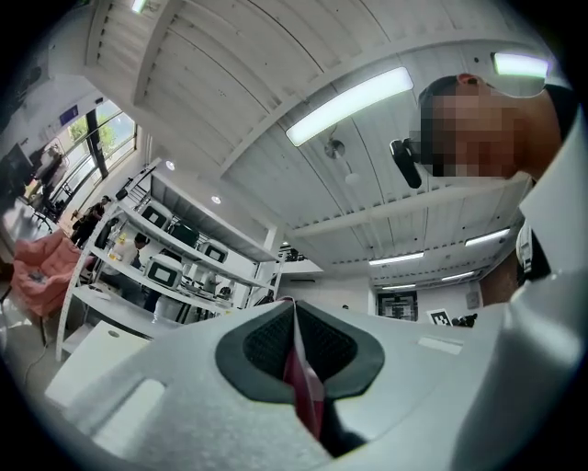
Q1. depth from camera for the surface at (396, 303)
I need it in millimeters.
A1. Its depth is about 5439 mm.

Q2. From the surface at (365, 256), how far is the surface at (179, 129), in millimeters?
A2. ~5036 mm

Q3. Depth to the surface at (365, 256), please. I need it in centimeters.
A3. 371.7 cm from the camera.

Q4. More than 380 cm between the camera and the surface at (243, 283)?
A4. No.

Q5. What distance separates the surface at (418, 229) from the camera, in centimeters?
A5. 237.8 cm.

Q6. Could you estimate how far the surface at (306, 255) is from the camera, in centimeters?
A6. I'd say 378.8 cm.

